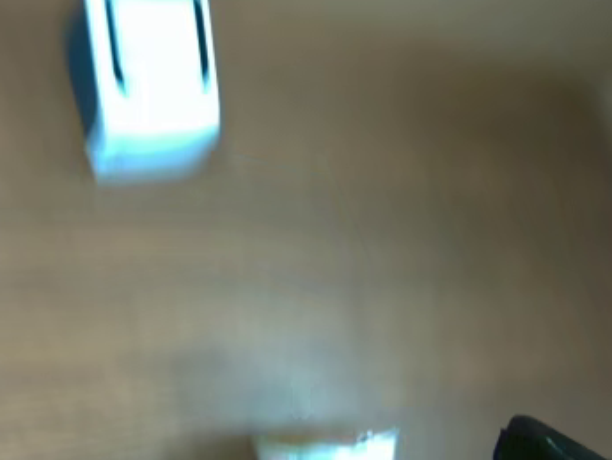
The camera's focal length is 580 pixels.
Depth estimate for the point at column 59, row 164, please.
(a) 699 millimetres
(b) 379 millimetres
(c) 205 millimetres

(b) 379 millimetres

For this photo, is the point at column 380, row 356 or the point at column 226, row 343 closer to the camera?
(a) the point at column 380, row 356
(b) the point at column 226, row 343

(b) the point at column 226, row 343

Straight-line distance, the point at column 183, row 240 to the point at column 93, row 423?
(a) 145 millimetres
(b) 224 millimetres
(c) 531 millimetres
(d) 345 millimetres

(a) 145 millimetres

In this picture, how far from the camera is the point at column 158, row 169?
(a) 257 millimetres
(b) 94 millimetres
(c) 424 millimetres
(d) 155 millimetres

(c) 424 millimetres

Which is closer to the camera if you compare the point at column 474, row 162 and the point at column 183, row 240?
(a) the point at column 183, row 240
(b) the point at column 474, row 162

(a) the point at column 183, row 240

